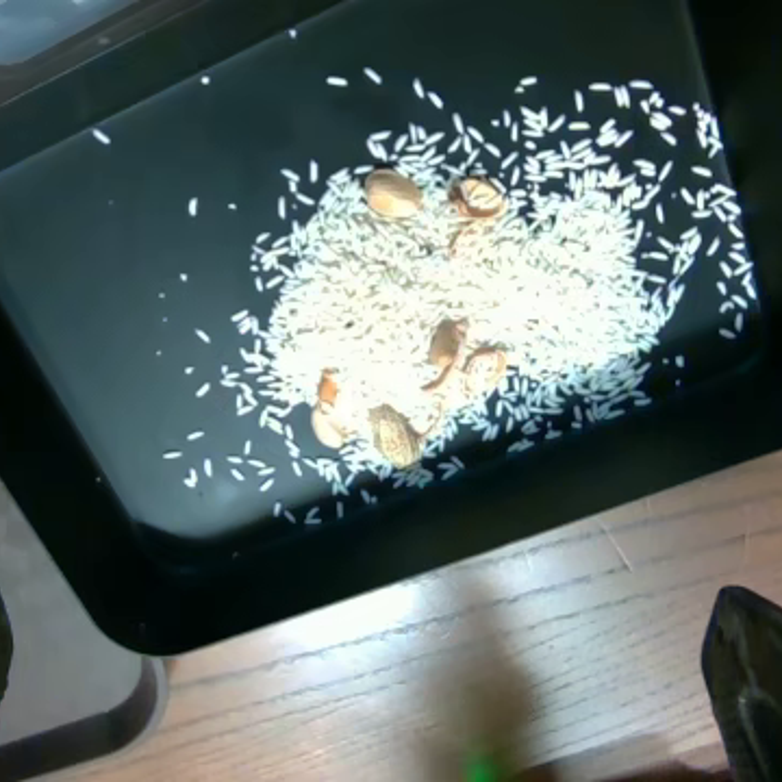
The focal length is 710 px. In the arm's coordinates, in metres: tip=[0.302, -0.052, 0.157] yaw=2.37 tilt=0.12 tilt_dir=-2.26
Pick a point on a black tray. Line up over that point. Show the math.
Black tray: pixel (18, 250)
Going straight down, the gripper lands at: (354, 347)
Offset right in the picture ≈ -0.118 m
Offset up in the picture ≈ 0.032 m
Picture right, in the arm's axes = (cos(yaw), sin(yaw)) = (cos(2.37), sin(2.37)) = (-0.717, 0.697)
Picture up, in the arm's axes = (-sin(yaw), cos(yaw)) = (-0.697, -0.717)
Move = offset right × picture right + offset up × picture up = -0.118 × (-0.717, 0.697) + 0.032 × (-0.697, -0.717) = (0.062, -0.105) m
Target = tip + move = (0.302, -0.052) + (0.062, -0.105) = (0.364, -0.157) m
Length of the move = √(0.062² + (-0.105)²) = 0.122 m
Lined up to begin with (within 0.02 m)? 0.122 ≥ 0.02, so no
